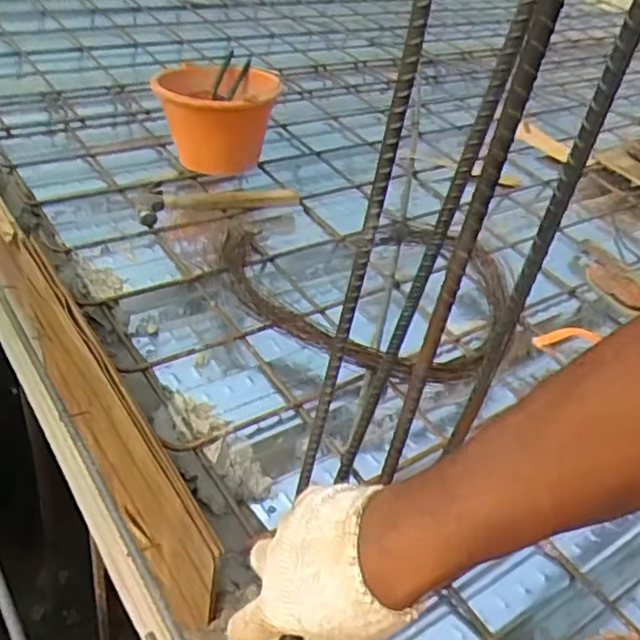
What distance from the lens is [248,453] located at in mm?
840

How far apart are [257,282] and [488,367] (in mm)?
699

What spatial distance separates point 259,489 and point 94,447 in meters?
0.292

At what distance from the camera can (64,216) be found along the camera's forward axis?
1.303 metres

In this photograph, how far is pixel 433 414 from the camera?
0.990 metres

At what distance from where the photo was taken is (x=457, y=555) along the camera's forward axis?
1.095 ft

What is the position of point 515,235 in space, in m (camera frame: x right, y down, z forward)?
(0.442, -0.192, 1.480)

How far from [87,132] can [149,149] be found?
0.227 metres

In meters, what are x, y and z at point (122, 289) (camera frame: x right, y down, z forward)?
(-0.314, -0.049, 1.044)

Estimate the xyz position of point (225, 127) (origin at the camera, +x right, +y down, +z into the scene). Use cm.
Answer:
(-18.9, -38.3, 130.5)

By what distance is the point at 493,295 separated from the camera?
1.167 meters

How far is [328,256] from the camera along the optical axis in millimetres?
1254

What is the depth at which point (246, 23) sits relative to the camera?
258.1 cm

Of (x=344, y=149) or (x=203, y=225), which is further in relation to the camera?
(x=344, y=149)

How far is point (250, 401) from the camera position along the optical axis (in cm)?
89.8

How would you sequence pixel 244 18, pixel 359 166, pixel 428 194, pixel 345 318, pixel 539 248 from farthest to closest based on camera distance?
pixel 244 18 → pixel 359 166 → pixel 428 194 → pixel 345 318 → pixel 539 248

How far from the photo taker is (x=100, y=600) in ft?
7.218

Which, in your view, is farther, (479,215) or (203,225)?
(203,225)

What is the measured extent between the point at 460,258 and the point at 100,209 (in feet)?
3.617

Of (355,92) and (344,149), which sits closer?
(344,149)

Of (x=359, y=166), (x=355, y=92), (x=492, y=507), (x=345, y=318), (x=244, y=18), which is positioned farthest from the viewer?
(x=244, y=18)

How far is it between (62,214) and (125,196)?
5.49 inches

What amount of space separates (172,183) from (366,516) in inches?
42.57
